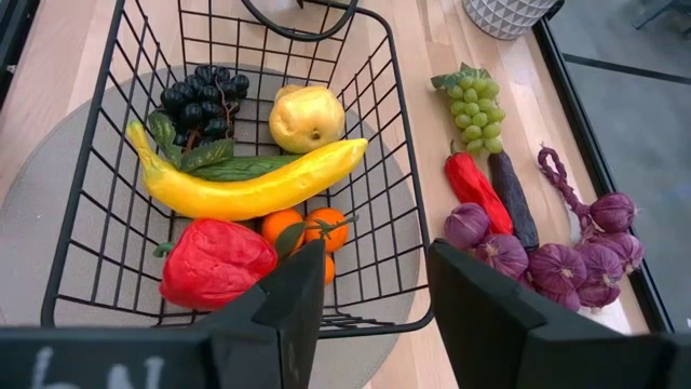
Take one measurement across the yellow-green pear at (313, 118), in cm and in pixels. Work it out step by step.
True size ≈ 7.6 cm
Edge pixels: (268, 118), (344, 118)
Size in the image = 344 − 268 = 76 px
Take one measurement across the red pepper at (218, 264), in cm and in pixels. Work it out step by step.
True size ≈ 6.9 cm
Edge pixels: (189, 308), (245, 226)
Size in the image = √((245 − 189)² + (308 − 226)²) = 99 px
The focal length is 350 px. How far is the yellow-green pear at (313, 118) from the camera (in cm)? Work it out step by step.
Distance from the camera = focal length × true size ÷ size in the image = 350 × 7.6 ÷ 76 = 35.0 cm
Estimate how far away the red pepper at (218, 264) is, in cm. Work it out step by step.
Distance from the camera = focal length × true size ÷ size in the image = 350 × 6.9 ÷ 99 = 24.4 cm
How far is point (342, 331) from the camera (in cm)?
20.9
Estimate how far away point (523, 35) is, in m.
0.604
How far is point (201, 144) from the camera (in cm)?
29.7
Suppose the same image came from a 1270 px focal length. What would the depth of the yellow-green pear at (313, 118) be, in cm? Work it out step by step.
Distance from the camera = focal length × true size ÷ size in the image = 1270 × 7.6 ÷ 76 = 127.0 cm
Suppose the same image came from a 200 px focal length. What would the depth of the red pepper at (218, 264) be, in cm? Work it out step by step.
Distance from the camera = focal length × true size ÷ size in the image = 200 × 6.9 ÷ 99 = 13.9 cm
